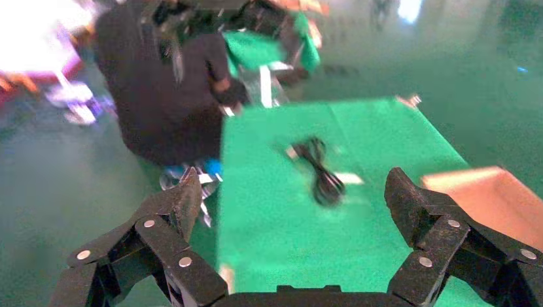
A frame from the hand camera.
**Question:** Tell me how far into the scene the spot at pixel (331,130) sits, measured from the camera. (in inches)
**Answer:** 31.3 in or so.

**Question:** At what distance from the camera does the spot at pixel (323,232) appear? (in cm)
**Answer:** The spot at pixel (323,232) sits about 54.3 cm away.

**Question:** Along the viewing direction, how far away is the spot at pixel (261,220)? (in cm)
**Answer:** Roughly 56.9 cm from the viewpoint.

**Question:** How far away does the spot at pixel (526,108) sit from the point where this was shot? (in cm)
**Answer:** Approximately 209.6 cm.

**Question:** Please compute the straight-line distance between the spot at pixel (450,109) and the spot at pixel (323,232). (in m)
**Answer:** Around 2.076 m.

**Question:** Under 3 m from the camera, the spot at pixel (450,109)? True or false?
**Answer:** true

